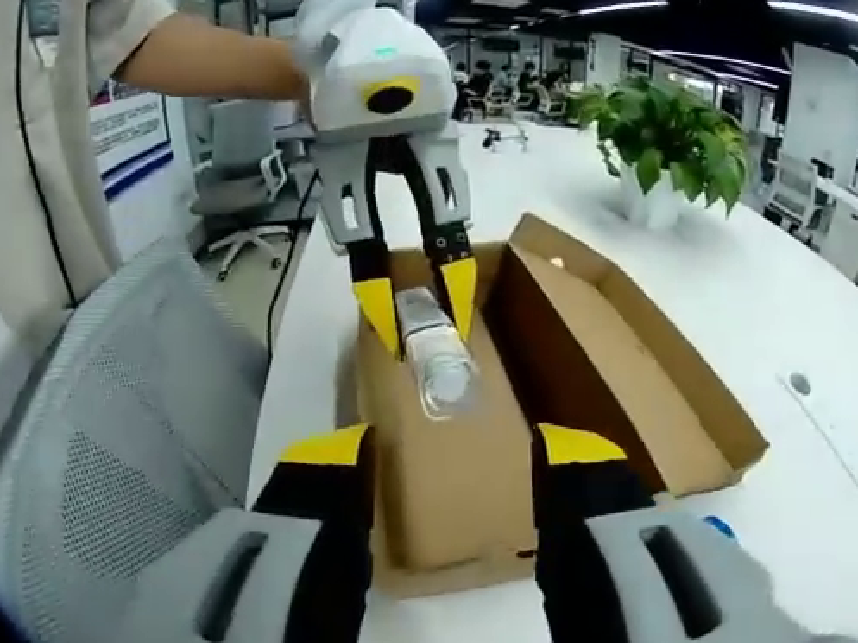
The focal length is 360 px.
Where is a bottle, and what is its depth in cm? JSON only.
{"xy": [444, 372], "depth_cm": 14.9}
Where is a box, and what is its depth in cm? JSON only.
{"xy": [572, 346], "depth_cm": 25.6}
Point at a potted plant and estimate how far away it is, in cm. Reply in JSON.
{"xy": [675, 147], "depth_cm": 52.0}
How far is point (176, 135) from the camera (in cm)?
166.4
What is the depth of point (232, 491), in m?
0.247
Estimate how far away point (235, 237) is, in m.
2.078
